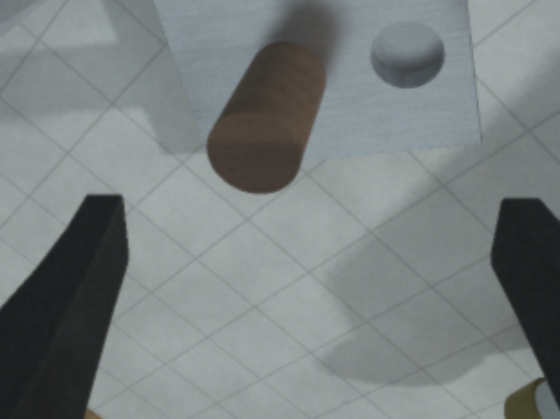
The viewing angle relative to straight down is 40 degrees.
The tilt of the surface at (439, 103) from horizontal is 0 degrees.
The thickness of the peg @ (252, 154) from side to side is 2.4 cm.
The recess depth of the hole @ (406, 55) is 1.1 cm.
